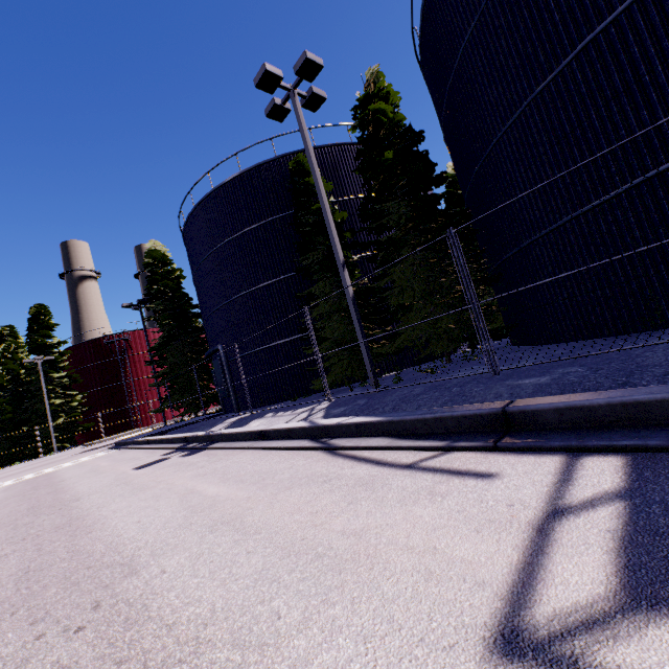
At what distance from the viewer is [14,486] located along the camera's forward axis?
12477mm

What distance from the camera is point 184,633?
1751 mm

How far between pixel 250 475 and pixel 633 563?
4.17 metres

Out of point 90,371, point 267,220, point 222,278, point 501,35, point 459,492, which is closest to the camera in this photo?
point 459,492

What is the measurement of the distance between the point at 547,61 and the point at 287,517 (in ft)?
34.7

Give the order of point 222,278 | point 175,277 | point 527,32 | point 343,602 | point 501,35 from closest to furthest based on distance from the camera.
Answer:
point 343,602 → point 527,32 → point 501,35 → point 222,278 → point 175,277

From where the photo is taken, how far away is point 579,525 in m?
1.75

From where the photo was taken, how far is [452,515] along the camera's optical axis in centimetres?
218

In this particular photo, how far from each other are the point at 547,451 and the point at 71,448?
46226 millimetres

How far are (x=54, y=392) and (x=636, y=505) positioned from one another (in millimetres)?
48220

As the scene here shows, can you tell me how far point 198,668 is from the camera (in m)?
1.50

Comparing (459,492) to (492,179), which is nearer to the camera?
(459,492)

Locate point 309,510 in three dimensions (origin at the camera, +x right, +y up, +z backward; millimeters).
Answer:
(-212, -1521, -2889)

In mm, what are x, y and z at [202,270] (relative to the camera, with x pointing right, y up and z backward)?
(-7925, 3853, -20047)

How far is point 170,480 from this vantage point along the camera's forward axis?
5.78 meters

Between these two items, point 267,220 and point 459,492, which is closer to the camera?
point 459,492

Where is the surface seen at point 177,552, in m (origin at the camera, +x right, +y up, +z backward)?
(-1.31, -1.81, -2.78)

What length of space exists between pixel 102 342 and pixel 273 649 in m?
48.9

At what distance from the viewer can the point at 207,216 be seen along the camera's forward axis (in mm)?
19000

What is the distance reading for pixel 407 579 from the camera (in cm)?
170

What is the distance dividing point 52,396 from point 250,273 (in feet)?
113

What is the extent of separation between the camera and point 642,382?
391cm
